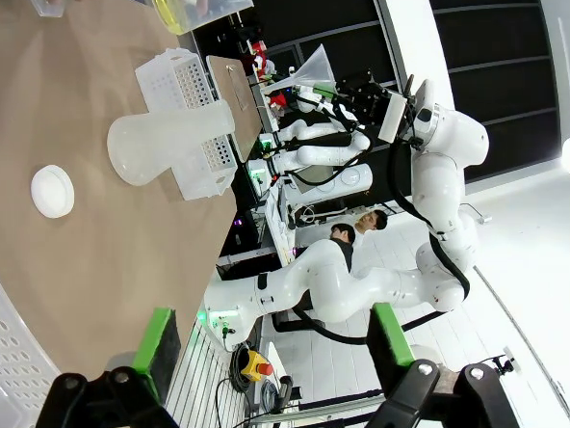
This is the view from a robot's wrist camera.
Measured from the camera, point x=552, y=378 is 1.8 m away.
Measured point to point, point x=164, y=121 and point x=552, y=378 are 2.8 m apart.
The range from the camera to point x=493, y=124 is 4.0 m.
By my estimate, point x=401, y=240 is 4.1 m from the camera.
Between point x=164, y=121 and point x=496, y=225, the one more in the foreground is point x=164, y=121.
